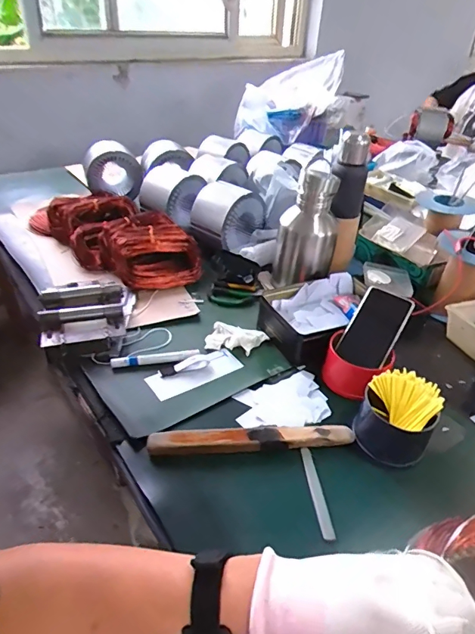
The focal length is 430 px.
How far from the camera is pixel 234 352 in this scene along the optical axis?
29.67 inches

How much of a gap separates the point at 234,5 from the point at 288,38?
0.48 metres

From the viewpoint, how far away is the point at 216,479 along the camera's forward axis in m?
0.57

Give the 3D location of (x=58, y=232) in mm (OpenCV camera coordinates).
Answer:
(-458, -216, 1109)

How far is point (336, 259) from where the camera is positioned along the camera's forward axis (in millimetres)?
982

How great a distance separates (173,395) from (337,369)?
0.871 feet

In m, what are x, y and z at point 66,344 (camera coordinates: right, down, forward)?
(-0.281, 0.045, 0.712)

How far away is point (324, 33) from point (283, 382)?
233.6 cm

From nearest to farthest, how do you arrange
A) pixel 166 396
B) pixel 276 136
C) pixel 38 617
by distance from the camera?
pixel 38 617 < pixel 166 396 < pixel 276 136

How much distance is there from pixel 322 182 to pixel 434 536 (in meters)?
0.67

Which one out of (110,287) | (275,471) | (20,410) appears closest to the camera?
(275,471)

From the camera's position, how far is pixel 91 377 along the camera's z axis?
68.9 centimetres

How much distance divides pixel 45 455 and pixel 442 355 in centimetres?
138.0

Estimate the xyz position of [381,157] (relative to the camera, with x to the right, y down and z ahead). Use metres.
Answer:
(0.508, -0.561, 1.530)

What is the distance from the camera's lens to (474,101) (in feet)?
6.21

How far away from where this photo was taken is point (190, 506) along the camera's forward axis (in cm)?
55.6

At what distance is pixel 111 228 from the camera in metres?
0.99

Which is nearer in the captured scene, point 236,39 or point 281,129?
point 281,129

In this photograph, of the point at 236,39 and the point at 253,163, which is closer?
the point at 253,163

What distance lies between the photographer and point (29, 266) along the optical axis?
111.5 cm

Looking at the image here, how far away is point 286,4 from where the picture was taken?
217.9 centimetres

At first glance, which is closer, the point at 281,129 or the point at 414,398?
the point at 414,398

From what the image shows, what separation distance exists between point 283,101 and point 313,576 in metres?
1.58
